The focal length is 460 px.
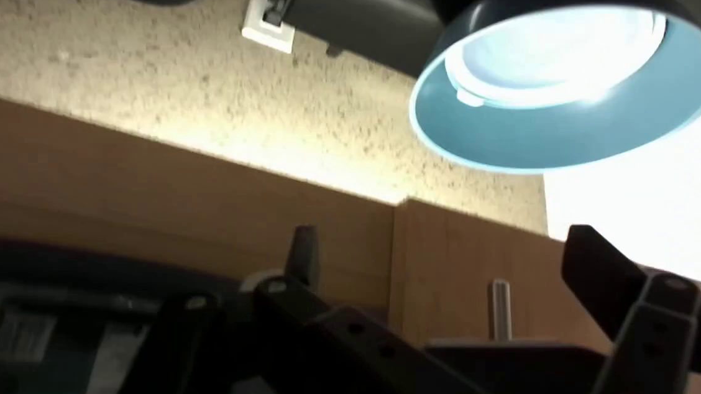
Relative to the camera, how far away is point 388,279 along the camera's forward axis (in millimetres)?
265

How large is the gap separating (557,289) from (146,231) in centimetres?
24.7

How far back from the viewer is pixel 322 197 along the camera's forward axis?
271mm

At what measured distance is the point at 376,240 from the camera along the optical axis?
0.897ft

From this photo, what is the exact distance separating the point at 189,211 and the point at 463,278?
0.518 feet

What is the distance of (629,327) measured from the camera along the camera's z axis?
92mm

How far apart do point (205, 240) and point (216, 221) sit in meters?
0.012

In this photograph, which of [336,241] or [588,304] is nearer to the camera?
[588,304]

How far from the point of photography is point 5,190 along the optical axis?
0.688ft

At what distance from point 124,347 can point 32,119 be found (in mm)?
124

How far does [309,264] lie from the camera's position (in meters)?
0.131

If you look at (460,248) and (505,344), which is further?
(460,248)

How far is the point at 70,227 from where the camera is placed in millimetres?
214

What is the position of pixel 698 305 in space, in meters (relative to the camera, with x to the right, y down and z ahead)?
(0.083, 0.026, 0.108)

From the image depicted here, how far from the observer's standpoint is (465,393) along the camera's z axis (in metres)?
0.072

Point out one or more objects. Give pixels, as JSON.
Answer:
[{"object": "packet", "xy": [61, 378]}]

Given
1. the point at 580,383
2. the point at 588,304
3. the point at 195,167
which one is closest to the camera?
the point at 580,383

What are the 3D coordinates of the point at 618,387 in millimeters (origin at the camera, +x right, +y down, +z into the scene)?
(43, 31, 73)
